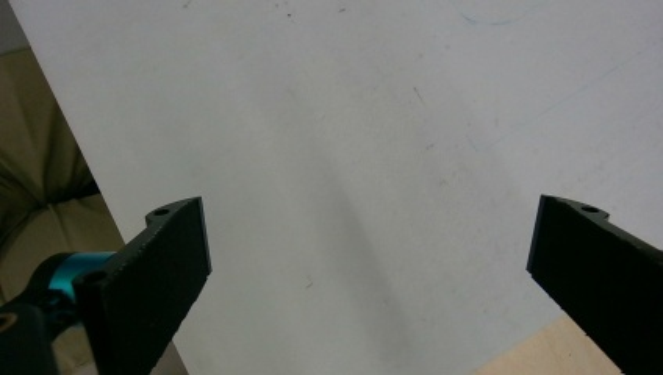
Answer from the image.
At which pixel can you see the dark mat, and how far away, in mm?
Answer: This photo doesn't show any dark mat.
Estimate the distance between the camera and the white mat at x=352, y=157. Reply in plain English.
Answer: It's roughly 247mm from the lens.
